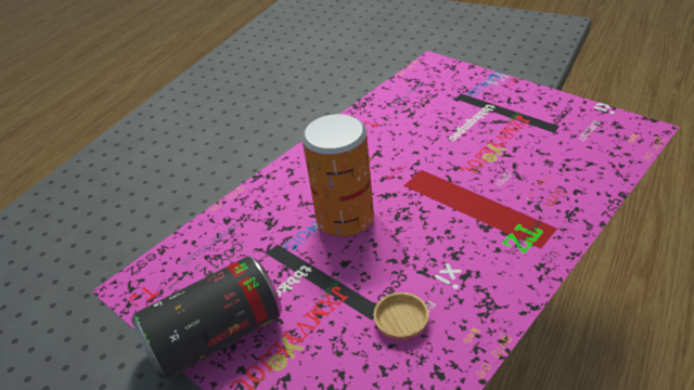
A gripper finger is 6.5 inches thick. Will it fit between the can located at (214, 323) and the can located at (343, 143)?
Nope

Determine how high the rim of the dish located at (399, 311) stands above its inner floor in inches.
Approx. 0.4 inches

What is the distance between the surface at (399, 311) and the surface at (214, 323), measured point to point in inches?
Approx. 6.8 inches

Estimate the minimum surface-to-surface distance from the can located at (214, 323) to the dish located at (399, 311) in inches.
Approx. 3.4 inches

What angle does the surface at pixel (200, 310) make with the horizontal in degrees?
Approx. 28 deg

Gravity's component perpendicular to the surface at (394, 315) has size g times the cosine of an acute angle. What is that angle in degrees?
Approx. 0 deg

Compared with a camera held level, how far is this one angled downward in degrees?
Approx. 41 deg

